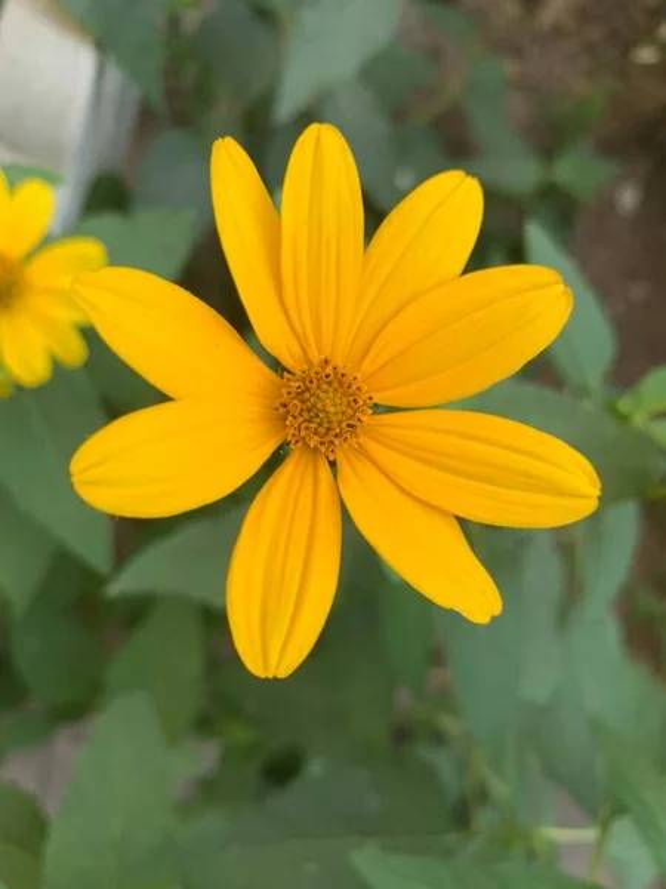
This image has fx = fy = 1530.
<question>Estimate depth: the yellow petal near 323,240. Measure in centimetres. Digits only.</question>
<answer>19.9</answer>
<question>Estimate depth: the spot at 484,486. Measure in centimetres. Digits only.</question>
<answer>19.8</answer>
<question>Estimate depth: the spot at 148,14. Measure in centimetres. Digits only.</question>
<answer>27.4</answer>
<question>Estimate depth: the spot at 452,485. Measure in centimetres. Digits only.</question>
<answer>19.9</answer>
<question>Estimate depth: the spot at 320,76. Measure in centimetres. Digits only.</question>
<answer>27.0</answer>
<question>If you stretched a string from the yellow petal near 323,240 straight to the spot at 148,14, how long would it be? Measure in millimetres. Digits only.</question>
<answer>96</answer>
